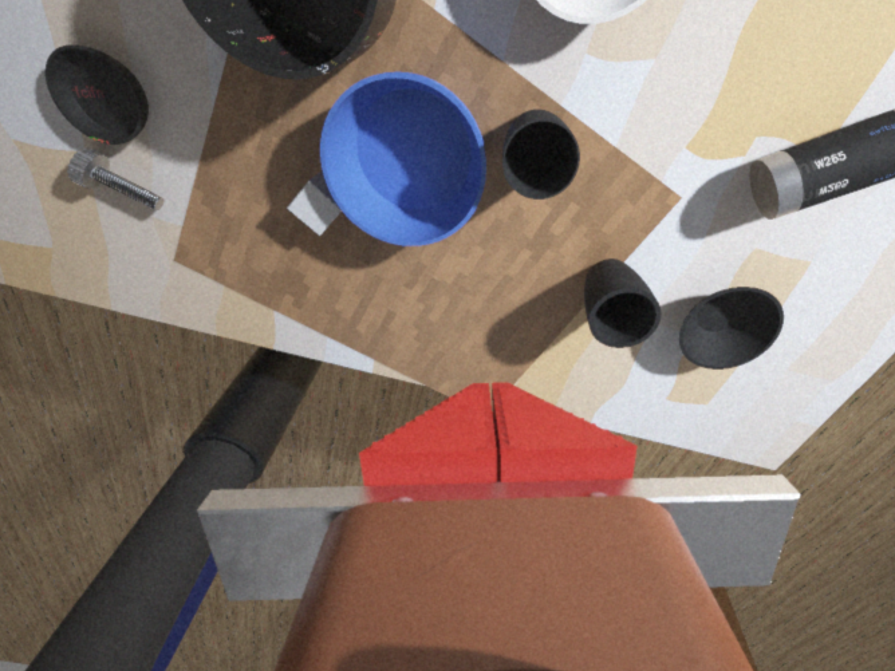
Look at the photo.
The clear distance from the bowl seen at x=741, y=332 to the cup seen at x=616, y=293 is 4.0 centimeters.
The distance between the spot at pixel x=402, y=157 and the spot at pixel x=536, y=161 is 10.0 centimeters.
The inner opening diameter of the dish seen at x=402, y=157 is 10.5 centimeters.
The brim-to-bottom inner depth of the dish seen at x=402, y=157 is 4.3 centimeters.
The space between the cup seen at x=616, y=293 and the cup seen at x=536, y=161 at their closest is 8.2 centimeters.
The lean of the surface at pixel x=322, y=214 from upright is 90°.
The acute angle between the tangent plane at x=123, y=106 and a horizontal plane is 0°.
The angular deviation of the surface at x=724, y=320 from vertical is 89°.
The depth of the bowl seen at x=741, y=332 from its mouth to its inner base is 2.6 centimeters.
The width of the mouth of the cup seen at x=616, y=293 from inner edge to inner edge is 4.5 centimeters.
